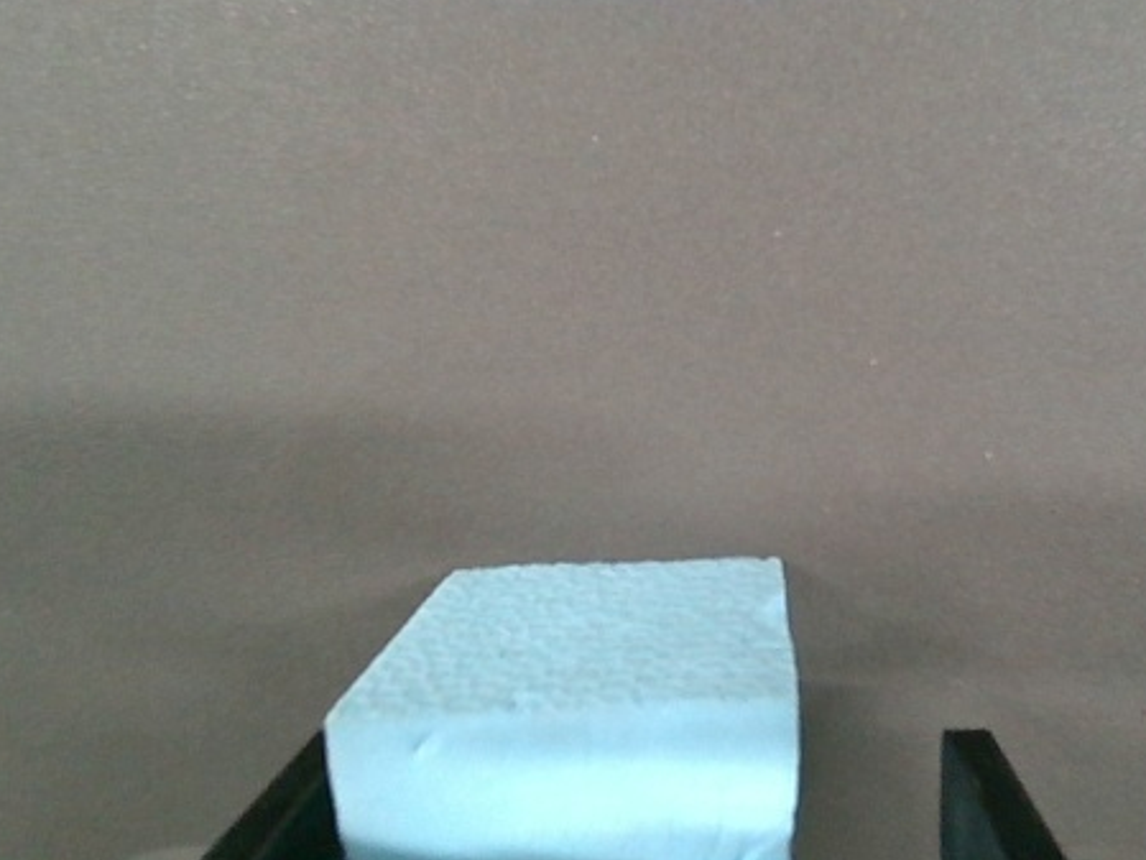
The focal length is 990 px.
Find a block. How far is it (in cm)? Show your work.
Position in the image: (560, 756)
Edge pixels: (336, 795), (795, 792)
Span in the image = sqrt((795 - 336)^2 + (795 - 792)^2) = 459 px
True span ≈ 5.5 cm
Distance from the camera = focal length * true span / span in the image = 990 * 5.5 / 459 = 11.9 cm
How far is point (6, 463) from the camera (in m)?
0.174
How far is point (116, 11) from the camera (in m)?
0.162
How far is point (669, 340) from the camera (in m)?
0.169
